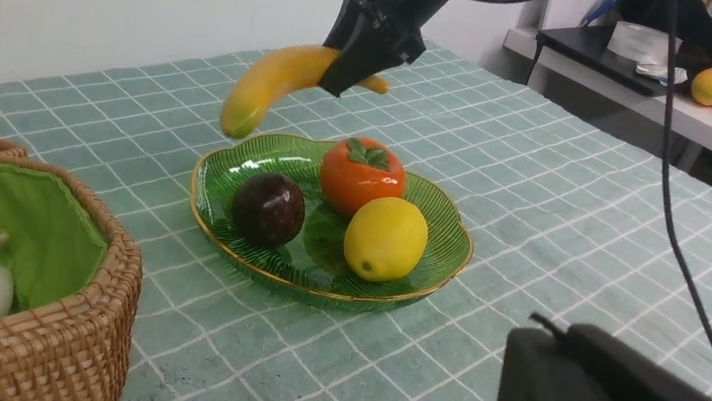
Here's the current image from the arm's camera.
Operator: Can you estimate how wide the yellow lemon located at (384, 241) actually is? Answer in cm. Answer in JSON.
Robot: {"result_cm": 6.6}
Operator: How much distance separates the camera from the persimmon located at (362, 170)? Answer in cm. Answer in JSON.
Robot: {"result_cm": 66.0}
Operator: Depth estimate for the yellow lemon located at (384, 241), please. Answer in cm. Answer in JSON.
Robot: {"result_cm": 58.6}
